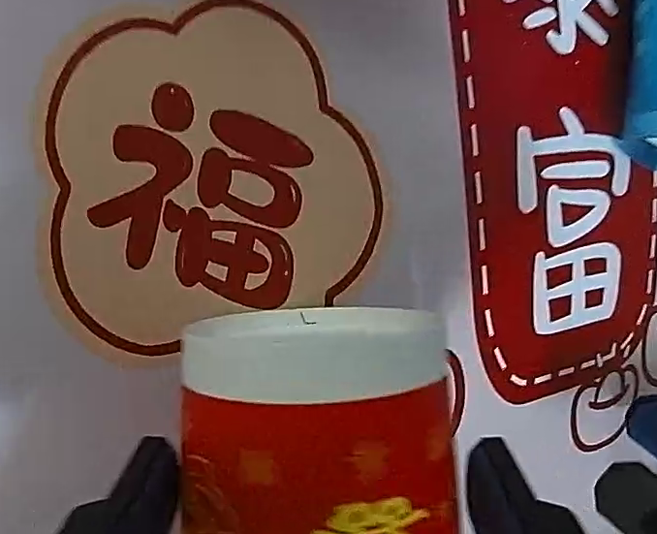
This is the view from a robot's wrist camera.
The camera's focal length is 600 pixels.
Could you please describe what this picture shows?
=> A red object with a white band at the top sits between two dark gripper fingers, in front of a pale surface decorated with red and white Chinese characters.
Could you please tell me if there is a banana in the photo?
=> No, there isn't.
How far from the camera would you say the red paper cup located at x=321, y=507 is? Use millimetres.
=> 93
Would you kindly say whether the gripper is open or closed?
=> It is open.
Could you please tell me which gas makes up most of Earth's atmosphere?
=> Nitrogen makes up most of Earth's atmosphere.
